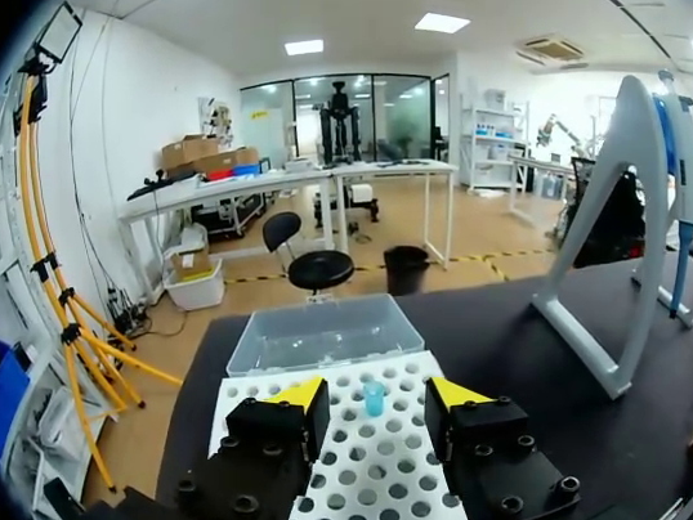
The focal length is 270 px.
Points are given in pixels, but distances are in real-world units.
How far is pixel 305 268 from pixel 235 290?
85.2 centimetres

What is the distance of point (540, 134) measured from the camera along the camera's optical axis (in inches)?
84.71

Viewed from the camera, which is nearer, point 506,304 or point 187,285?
point 506,304

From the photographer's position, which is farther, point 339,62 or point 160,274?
point 339,62

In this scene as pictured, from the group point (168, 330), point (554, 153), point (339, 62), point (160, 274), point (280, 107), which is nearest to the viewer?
point (168, 330)

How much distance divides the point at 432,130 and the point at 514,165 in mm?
2796

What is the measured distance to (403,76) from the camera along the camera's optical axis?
465.0 centimetres

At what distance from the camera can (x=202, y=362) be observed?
243mm

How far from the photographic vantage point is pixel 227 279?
79.07 inches

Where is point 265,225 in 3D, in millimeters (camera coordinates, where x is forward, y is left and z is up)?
(1197, 365, 156)

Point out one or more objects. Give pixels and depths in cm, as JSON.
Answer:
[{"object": "tip box", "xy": [381, 471], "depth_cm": 9.1}]

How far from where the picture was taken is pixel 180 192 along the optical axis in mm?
1491

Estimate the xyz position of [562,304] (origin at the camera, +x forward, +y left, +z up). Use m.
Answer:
(0.264, -0.271, -0.053)

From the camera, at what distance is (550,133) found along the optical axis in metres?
2.00

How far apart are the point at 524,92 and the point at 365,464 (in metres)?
5.61

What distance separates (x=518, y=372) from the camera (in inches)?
7.58

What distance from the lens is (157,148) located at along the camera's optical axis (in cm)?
221.6

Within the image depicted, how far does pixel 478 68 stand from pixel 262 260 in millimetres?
4525
